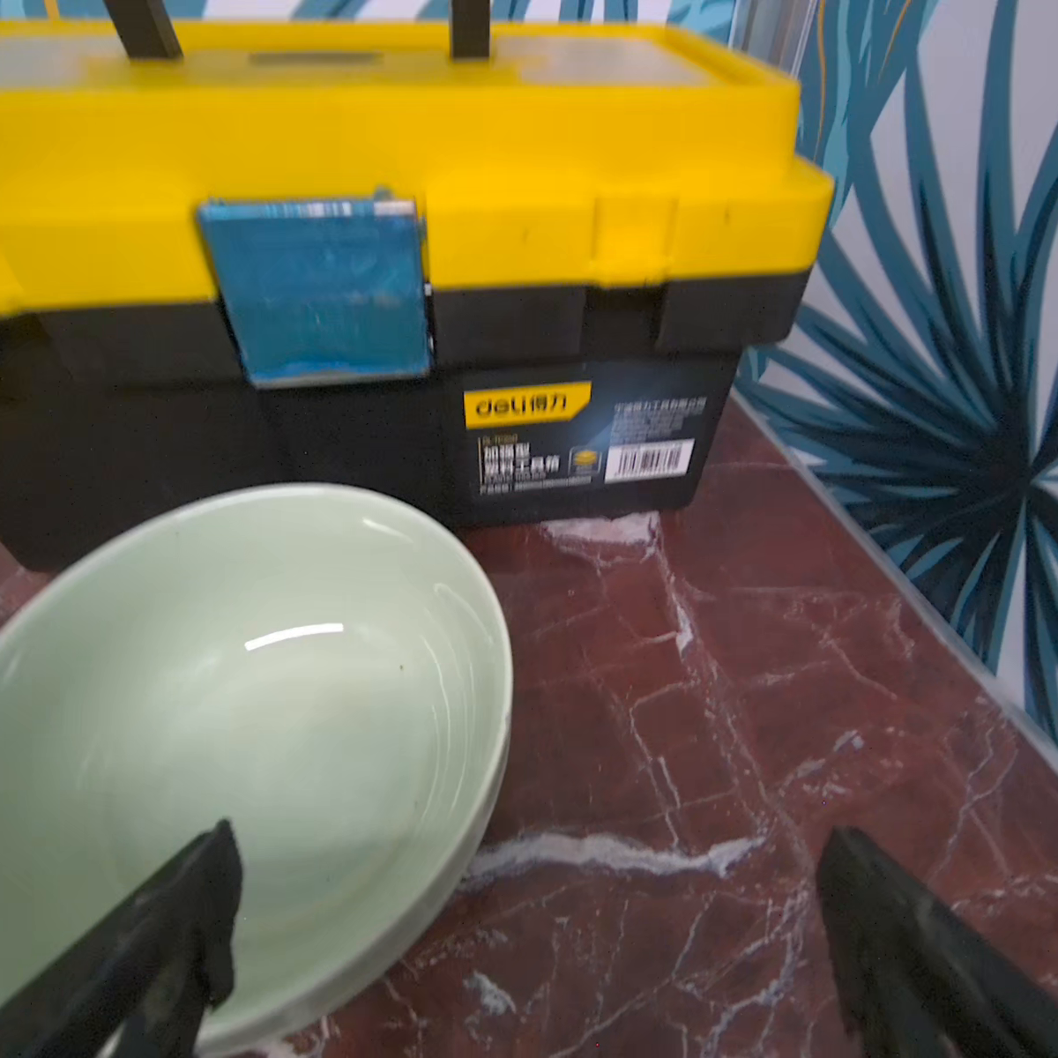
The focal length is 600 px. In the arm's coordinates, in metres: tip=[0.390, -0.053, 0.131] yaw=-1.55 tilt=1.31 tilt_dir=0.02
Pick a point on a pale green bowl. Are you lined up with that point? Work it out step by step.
Pale green bowl: at (206, 725)
Where the gripper would land if lowered straight down: (511, 1025)
Gap right in the picture: about -0.113 m
Gap up in the picture: about 0.080 m
Picture right, in the arm's axes = (cos(yaw), sin(yaw)) = (cos(-1.55), sin(-1.55)) = (0.021, -1.000)
Picture up, in the arm's axes = (-sin(yaw), cos(yaw)) = (1.000, 0.021)
Move = gap right * picture right + gap up * picture up = -0.113 * (0.021, -1.000) + 0.080 * (1.000, 0.021) = (0.078, 0.115) m
Target = tip + move = (0.390, -0.053) + (0.078, 0.115) = (0.468, 0.062) m
Distance to move = sqrt(0.078^2 + 0.115^2) = 0.139 m
Lined up (within 0.02 m)? 0.139 >= 0.02, so no
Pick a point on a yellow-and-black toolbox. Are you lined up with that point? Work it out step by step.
Yellow-and-black toolbox: at (259, 231)
Where the gripper would land if lowered straight down: (511, 1025)
Gap right in the picture: about -0.079 m
Gap up in the picture: about 0.153 m
Picture right, in the arm's axes = (cos(yaw), sin(yaw)) = (cos(-1.55), sin(-1.55)) = (0.021, -1.000)
Picture up, in the arm's axes = (-sin(yaw), cos(yaw)) = (1.000, 0.021)
Move = gap right * picture right + gap up * picture up = -0.079 * (0.021, -1.000) + 0.153 * (1.000, 0.021) = (0.151, 0.082) m
Target = tip + move = (0.390, -0.053) + (0.151, 0.082) = (0.541, 0.029) m
Distance to move = sqrt(0.151^2 + 0.082^2) = 0.172 m
Lined up (within 0.02 m)? 0.172 >= 0.02, so no
